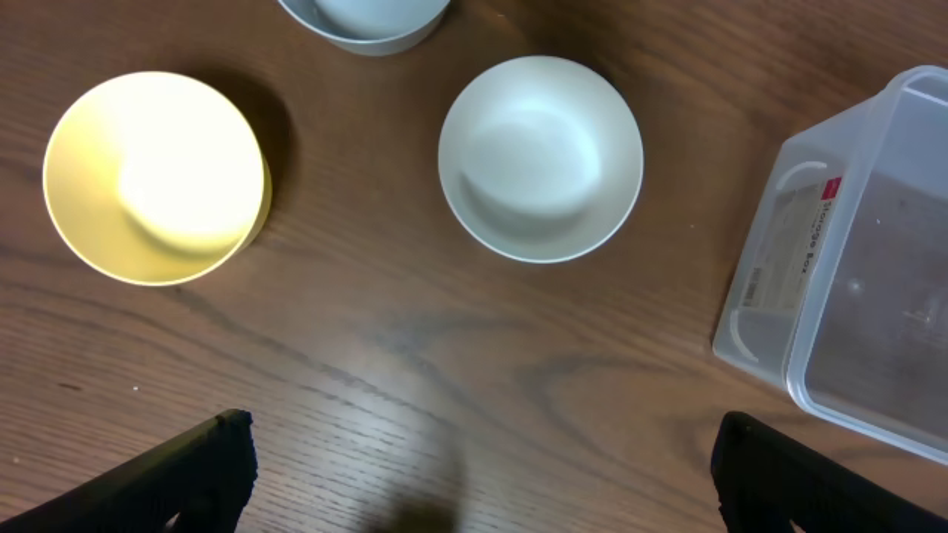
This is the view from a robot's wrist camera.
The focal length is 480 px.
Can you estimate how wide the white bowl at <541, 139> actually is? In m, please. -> 0.121 m.
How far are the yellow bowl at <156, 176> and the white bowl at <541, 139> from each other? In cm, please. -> 25.0 cm.
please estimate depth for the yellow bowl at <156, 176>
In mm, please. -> 306 mm.
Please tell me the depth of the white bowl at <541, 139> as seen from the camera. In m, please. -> 0.321 m.
